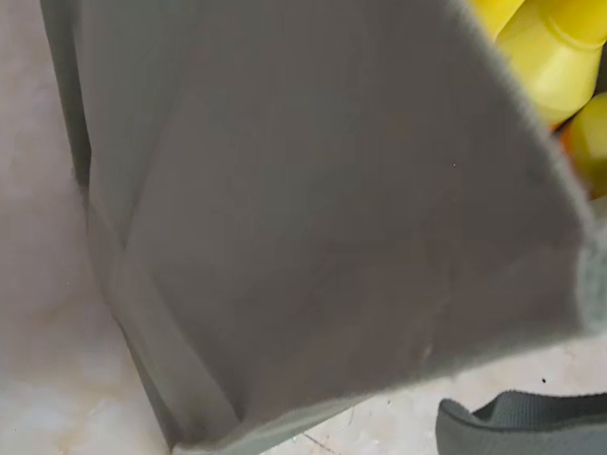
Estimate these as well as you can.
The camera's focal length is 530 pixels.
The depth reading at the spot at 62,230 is 34 centimeters.
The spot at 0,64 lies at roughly 38 centimeters from the camera.
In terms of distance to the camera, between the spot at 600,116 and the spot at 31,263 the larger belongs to the spot at 31,263.
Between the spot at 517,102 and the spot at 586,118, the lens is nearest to the spot at 517,102.
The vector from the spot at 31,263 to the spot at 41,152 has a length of 8 centimeters.
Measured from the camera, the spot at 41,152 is 36 centimeters away.
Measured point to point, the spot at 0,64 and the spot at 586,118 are 37 centimeters apart.
